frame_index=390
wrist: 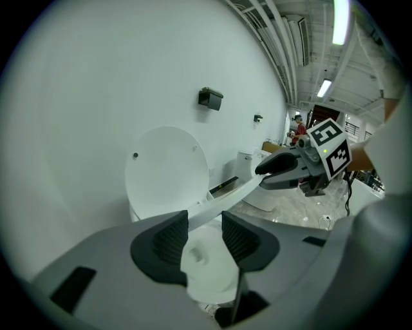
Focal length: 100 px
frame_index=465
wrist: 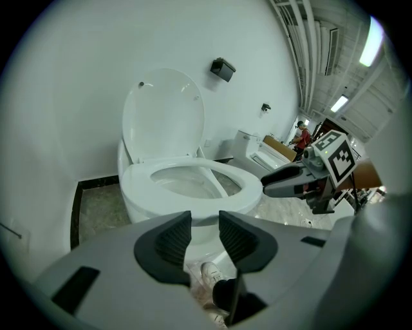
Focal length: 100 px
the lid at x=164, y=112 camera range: 36.9 centimeters
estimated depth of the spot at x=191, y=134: 48.6 centimeters
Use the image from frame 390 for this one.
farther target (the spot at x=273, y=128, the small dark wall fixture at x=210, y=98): the spot at x=273, y=128
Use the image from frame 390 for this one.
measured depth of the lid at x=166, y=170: 38.1 centimeters
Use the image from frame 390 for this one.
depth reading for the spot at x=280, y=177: 15.8 centimeters
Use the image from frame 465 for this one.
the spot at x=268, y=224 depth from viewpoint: 6.0 centimeters
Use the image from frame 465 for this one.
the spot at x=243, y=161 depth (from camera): 106.2 centimeters
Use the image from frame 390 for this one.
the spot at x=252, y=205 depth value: 109.5 centimeters
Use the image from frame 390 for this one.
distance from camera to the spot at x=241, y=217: 7.8 centimeters
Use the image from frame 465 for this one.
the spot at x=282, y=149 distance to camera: 174.1 centimeters
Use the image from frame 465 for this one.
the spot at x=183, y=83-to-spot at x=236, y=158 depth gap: 78.7 centimeters
